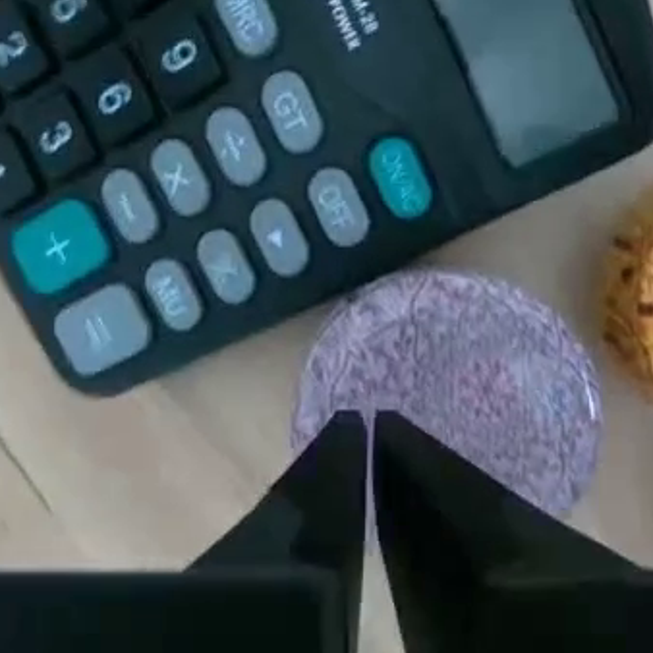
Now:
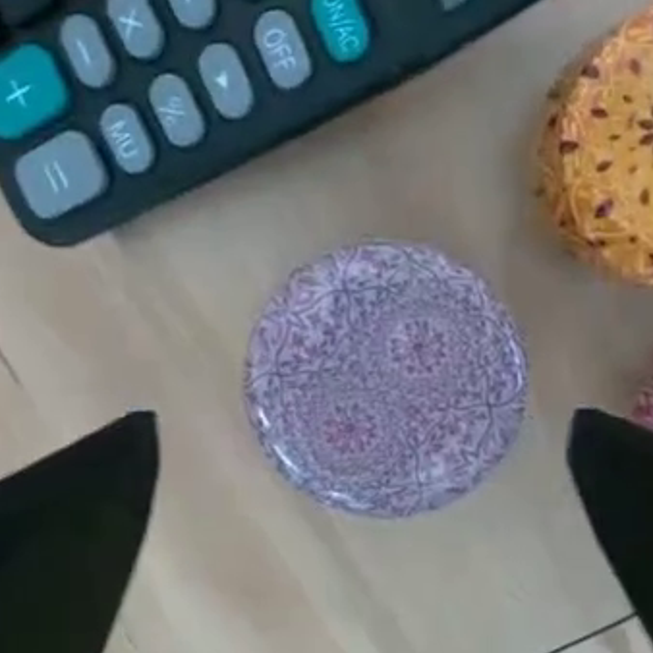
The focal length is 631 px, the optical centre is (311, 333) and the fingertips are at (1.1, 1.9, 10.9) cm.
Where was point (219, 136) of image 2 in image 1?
[269, 292]
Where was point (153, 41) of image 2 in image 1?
[200, 197]
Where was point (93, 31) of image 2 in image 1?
[137, 186]
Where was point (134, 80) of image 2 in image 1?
[180, 236]
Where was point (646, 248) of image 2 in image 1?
out of view
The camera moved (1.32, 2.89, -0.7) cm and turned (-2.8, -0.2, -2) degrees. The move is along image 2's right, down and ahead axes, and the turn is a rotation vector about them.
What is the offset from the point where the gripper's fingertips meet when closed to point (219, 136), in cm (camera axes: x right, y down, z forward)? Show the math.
In image 1: (269, 292)
Lens distortion: small
With the camera's turn undone = (269, 292) rotated by (2.8, 0.2, 2) degrees = (273, 260)
Disparity in y = 260 - 136 = 124 px
Pixels from centre = 260 - 333 = -73 px
Depth = (focal length * move down - pixels from centre * move ahead) / disparity = (631 * 2.89 - (-73) * (-0.7)) / 124 = (1823.59 - 51.1) / 124 = 1772.49 / 124 = 14.3 cm
Right of the camera = (x - centre x) * depth / focal length = (219 - 311) * 14.3 / 631 = -2.1 cm
Down from the camera = (y - centre y) * depth / focal length = (136 - 333) * 14.3 / 631 = -4.5 cm
From the fingertips = (right, down, depth) - fingertips = (-2.1, -4.5, 14.3) - (1.1, 1.9, 10.9) = (-3.2, -6.4, 3.4) cm
Would the fingertips close on that exact spot? no
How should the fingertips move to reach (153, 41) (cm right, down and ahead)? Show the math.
In image 1: (200, 197)
Lens distortion: small
With the camera's turn undone = (200, 197) rotated by (2.8, 0.2, 2) degrees = (206, 161)
Disparity in y = 161 - 41 = 120 px
Pixels from centre = 161 - 333 = -172 px
Depth = (focal length * move down - pixels from centre * move ahead) / disparity = (631 * 2.89 - (-172) * (-0.7)) / 120 = (1823.59 - 120.4) / 120 = 1703.19 / 120 = 14.2 cm
Right of the camera = (x - centre x) * depth / focal length = (153 - 311) * 14.2 / 631 = -3.6 cm
Down from the camera = (y - centre y) * depth / focal length = (41 - 333) * 14.2 / 631 = -6.6 cm
From the fingertips = (right, down, depth) - fingertips = (-3.6, -6.6, 14.2) - (1.1, 1.9, 10.9) = (-4.7, -8.5, 3.3) cm
Would the fingertips close on that exact spot? no
